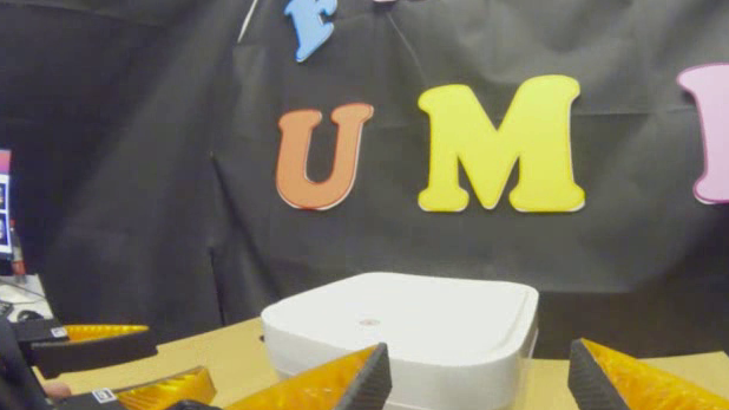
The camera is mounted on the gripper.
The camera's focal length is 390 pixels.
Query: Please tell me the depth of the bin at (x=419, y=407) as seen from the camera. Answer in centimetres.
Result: About 20.8 centimetres
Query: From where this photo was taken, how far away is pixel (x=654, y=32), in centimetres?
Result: About 49.4 centimetres
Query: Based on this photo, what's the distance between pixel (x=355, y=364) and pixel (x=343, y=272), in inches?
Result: About 31.2 inches
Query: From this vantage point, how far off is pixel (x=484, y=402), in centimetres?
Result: About 19.9 centimetres
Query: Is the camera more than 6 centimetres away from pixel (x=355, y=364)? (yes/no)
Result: Yes
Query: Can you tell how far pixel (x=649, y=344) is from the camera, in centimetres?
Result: About 51.6 centimetres
